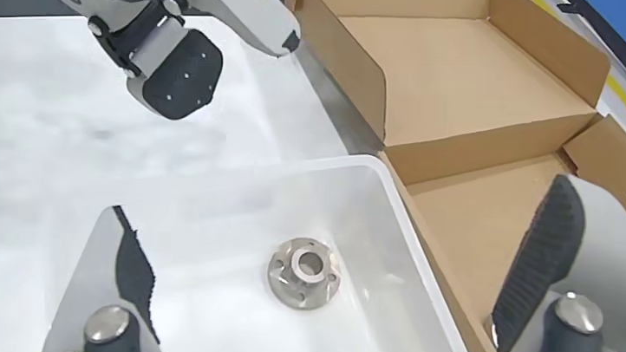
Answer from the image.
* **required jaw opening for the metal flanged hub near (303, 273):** 51 millimetres
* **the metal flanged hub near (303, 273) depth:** 317 millimetres
